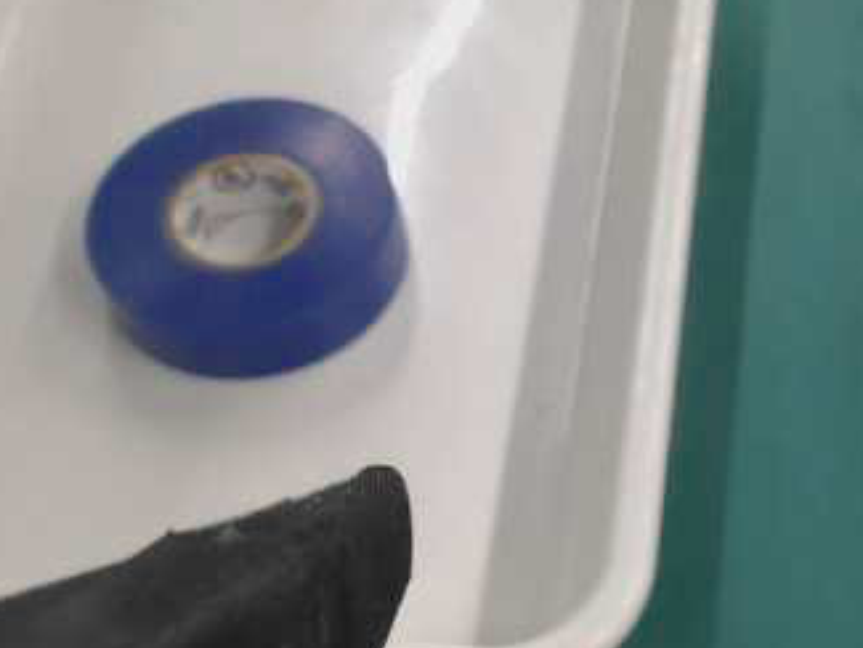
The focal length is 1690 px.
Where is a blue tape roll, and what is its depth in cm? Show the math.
Position in the image: (242, 227)
Edges: (104, 284), (395, 193)
Size in pixels = √((395 − 104)² + (284 − 193)²) = 305 px
Actual size ≈ 7.2 cm
Depth = focal length × actual size ÷ size in pixels = 1690 × 7.2 ÷ 305 = 39.9 cm
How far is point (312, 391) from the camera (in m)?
0.408
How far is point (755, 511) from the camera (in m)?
0.388
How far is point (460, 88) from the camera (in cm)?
46.2
